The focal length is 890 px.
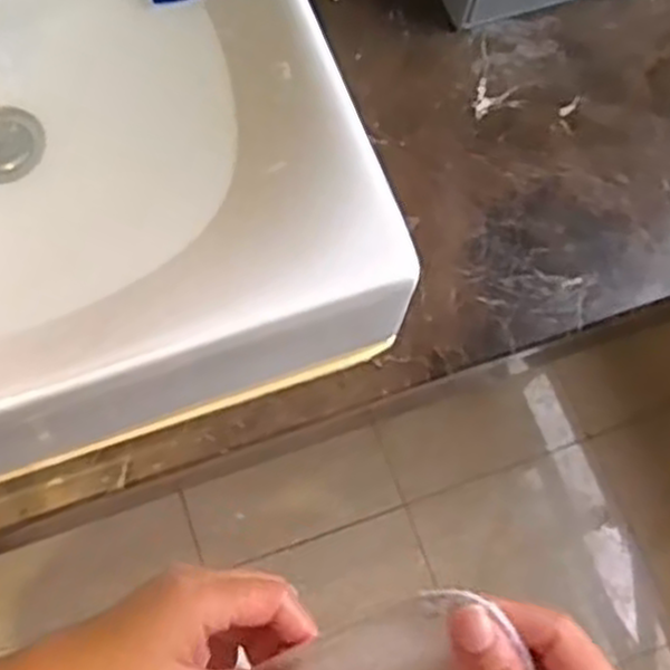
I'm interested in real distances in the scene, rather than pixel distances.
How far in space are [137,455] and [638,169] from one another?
1.474 ft

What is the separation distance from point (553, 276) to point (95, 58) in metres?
0.377

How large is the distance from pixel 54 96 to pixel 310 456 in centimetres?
73.2

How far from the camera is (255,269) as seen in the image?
555 mm

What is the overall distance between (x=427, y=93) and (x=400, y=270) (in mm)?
247

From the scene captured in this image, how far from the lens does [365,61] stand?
2.381ft

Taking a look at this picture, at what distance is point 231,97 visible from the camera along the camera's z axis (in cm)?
60.2

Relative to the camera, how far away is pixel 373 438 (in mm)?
1282

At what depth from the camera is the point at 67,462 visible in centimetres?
60.5

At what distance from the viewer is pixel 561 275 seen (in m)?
0.682

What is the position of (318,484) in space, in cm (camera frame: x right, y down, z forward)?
(-2.4, 20.8, 126.3)

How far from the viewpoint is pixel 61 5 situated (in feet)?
2.059

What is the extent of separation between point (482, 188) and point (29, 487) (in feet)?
1.318

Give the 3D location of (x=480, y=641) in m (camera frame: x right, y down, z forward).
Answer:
(0.050, 0.105, 0.312)

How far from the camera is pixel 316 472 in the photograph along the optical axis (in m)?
1.263

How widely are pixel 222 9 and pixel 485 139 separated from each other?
235mm

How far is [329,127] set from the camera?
1.857 ft

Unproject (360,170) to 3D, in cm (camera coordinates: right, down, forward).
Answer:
(1.5, -10.4, 55.7)
